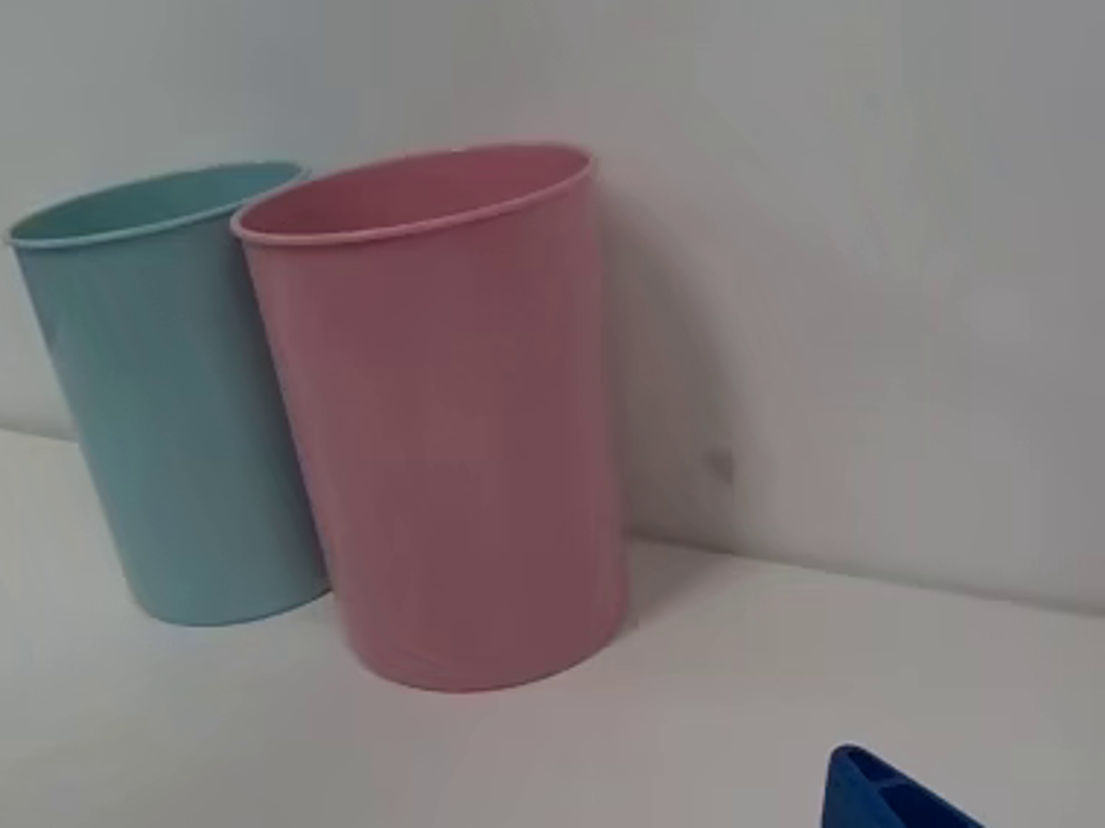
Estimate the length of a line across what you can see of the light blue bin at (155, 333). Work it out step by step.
Physical span: about 26.3 cm
Edges: (154, 177), (180, 623)
Apparent span = sqrt((180 - 154)^2 + (623 - 177)^2) = 447 px
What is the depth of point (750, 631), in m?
0.545
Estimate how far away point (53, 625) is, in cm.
67.1
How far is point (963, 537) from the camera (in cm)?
53.7
